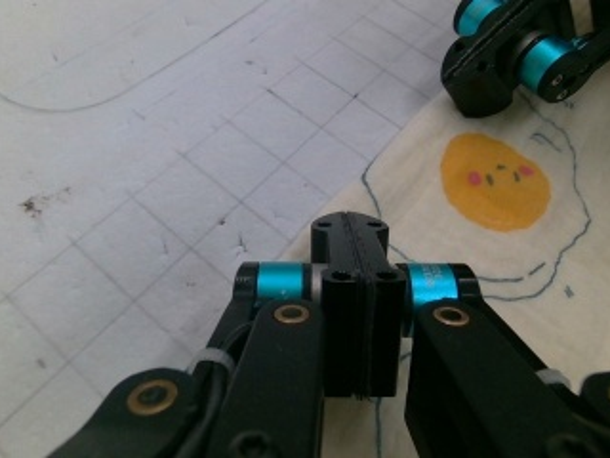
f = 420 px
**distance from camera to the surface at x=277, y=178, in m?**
About 0.128m from the camera.

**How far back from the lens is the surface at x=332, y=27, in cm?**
The camera is 16.4cm from the surface at x=332, y=27.

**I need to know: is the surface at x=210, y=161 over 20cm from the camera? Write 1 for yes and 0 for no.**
0

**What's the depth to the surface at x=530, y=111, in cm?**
It's about 14.7cm away.

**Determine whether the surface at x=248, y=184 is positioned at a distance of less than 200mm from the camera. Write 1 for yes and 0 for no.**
1

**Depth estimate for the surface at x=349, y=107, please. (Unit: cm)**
It's about 14.5cm away.

